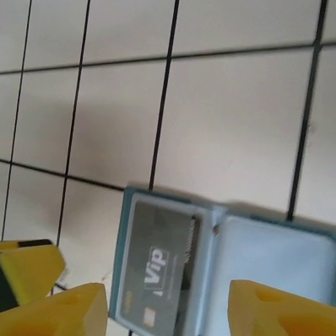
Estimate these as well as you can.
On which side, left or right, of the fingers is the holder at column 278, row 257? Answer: right
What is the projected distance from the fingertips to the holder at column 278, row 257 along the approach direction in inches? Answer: around 3 inches
